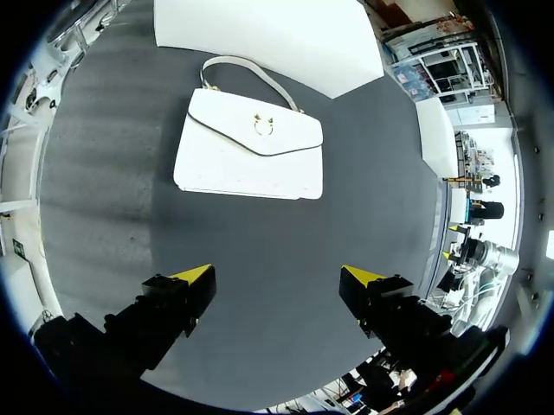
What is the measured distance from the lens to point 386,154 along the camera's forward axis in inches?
17.86

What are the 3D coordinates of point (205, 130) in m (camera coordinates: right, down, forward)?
(-0.082, -0.088, 0.187)

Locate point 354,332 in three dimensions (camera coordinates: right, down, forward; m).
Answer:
(0.257, 0.418, 0.460)

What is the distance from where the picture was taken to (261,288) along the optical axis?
30.1 centimetres

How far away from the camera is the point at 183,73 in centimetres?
21.4

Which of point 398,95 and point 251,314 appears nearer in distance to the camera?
point 251,314

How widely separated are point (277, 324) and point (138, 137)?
0.420 m

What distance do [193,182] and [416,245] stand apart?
2.802 feet

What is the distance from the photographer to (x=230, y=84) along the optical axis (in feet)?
0.826

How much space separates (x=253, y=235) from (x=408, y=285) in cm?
23.9

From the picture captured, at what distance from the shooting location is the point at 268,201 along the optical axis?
298 mm

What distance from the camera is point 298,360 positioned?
36.1 cm

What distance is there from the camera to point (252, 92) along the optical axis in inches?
10.63

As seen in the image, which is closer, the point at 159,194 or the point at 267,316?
the point at 159,194

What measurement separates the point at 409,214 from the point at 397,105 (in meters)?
0.422

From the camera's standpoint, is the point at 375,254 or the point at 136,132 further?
the point at 375,254

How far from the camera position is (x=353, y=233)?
39.7 centimetres

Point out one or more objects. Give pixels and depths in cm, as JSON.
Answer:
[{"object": "handbag", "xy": [252, 147], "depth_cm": 21.0}]
